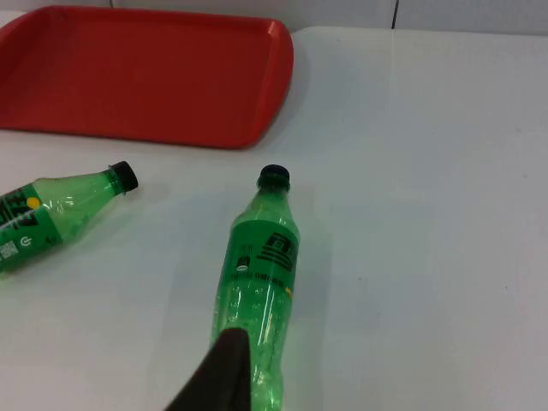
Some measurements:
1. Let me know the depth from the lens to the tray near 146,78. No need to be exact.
approximately 65 cm
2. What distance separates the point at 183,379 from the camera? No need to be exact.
approximately 40 cm
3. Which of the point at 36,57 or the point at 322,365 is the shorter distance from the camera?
the point at 322,365
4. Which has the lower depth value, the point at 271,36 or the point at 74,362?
the point at 74,362
